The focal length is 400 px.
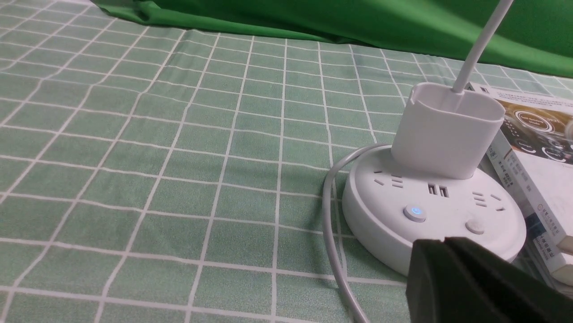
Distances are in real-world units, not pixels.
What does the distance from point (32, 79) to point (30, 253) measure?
245 millimetres

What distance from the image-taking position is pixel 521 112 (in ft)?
1.40

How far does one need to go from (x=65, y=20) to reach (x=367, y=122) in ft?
1.43

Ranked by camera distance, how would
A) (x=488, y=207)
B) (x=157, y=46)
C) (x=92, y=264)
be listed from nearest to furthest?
(x=92, y=264), (x=488, y=207), (x=157, y=46)

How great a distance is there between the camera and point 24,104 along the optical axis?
0.39 m

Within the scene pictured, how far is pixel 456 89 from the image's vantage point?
317 millimetres

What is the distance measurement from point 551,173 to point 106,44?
507mm

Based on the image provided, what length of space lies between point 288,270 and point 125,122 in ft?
0.72

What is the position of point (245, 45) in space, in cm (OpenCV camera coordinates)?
(-6.0, -17.1, 57.1)

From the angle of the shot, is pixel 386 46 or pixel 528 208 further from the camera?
pixel 386 46

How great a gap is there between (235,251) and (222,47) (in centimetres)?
35.6

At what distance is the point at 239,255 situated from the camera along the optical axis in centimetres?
27.6

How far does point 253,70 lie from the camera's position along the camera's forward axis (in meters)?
0.51

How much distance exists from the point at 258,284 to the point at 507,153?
0.25 meters

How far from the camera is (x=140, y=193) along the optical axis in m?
0.31

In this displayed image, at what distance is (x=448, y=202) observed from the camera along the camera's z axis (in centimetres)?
30.1

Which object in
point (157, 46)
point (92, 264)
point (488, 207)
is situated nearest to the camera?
point (92, 264)

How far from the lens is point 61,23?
546 millimetres

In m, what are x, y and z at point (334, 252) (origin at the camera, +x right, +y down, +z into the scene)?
(0.032, 0.060, 0.284)

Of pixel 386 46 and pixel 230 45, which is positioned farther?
pixel 386 46

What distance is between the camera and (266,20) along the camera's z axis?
2.014 feet

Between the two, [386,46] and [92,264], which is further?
[386,46]

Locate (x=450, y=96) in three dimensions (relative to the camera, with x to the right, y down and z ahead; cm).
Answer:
(12.7, -5.5, 31.8)
